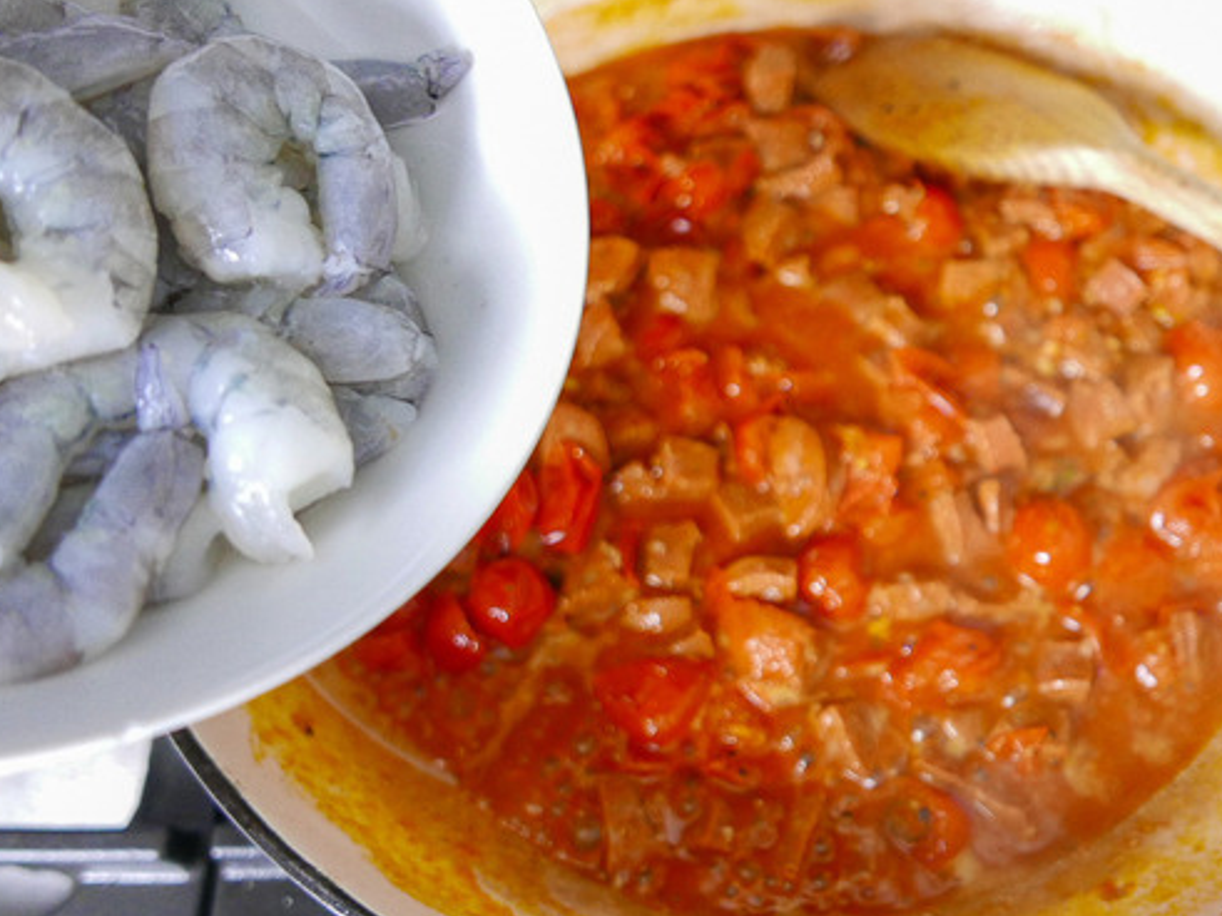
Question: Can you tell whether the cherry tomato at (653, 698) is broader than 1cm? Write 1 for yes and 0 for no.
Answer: 1

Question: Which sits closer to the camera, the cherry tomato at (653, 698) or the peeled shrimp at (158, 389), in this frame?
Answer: the peeled shrimp

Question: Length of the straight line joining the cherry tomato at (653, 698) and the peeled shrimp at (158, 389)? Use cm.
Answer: ~14.4cm

